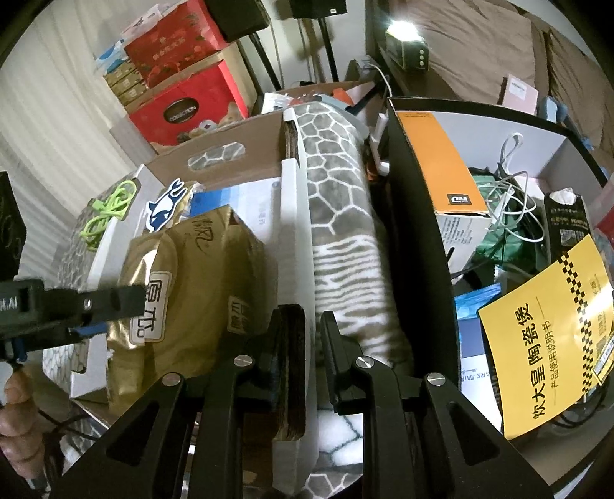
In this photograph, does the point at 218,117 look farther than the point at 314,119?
Yes

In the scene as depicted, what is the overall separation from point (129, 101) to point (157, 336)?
859 millimetres

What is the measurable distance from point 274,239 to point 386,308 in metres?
0.092

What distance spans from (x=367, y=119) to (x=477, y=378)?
0.607 meters

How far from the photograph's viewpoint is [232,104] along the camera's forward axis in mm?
540

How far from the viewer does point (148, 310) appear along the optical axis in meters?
0.102

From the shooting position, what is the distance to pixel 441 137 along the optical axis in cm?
14.8

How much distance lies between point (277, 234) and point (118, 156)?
0.672 m

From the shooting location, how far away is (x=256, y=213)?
0.187 meters

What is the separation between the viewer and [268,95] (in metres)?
0.585

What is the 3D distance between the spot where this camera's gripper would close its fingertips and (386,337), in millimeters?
51

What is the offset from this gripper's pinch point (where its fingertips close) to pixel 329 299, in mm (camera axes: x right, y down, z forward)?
(16, -7, 22)

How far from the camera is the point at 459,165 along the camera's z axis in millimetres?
128

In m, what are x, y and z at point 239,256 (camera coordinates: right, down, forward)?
(-0.035, 0.001, 0.125)

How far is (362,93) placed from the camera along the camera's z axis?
1.818ft

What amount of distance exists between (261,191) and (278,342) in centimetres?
14.2

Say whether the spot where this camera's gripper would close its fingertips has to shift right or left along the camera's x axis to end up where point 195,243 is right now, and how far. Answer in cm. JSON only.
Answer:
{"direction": "left", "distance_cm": 5.8}

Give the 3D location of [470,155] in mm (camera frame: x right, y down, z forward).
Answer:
(197, -117, 209)

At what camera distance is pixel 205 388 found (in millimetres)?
65

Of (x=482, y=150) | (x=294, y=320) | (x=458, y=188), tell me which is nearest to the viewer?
(x=294, y=320)

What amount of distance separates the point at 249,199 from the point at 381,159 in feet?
1.077

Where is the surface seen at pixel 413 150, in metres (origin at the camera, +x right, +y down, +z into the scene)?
(0.073, -0.070, 0.135)

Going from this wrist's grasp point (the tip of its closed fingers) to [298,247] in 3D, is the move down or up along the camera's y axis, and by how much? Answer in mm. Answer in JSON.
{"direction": "up", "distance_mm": 40}

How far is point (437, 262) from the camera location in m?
0.106

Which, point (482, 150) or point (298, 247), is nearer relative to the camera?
point (298, 247)

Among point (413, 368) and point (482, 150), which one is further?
point (482, 150)

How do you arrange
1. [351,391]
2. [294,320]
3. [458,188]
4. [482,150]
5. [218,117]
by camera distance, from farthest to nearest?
[218,117] > [482,150] > [458,188] > [294,320] > [351,391]
